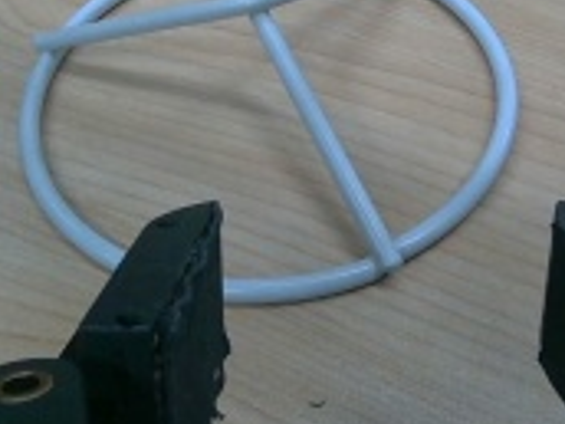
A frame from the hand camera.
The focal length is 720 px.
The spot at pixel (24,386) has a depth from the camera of 7.0 cm.
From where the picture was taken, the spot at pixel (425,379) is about 14.9 cm away.
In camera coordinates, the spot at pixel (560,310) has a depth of 9.6 cm.
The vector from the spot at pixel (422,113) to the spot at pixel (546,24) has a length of 5.5 cm.
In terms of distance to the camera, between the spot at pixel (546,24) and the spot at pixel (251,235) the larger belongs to the spot at pixel (546,24).
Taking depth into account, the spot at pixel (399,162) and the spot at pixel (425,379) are 5.9 cm apart.
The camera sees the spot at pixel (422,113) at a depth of 19.4 cm.
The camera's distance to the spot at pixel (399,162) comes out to 18.4 cm.
